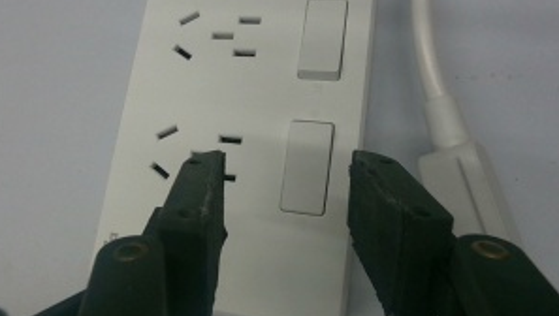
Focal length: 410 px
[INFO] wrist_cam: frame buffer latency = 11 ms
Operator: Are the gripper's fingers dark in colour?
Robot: Yes, they're dark.
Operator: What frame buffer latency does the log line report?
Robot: 11 ms
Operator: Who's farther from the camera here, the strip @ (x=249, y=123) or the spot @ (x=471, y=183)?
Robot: The strip
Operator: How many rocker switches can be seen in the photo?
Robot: There are two rocker switches.
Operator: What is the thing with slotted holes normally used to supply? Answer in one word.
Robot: Electricity
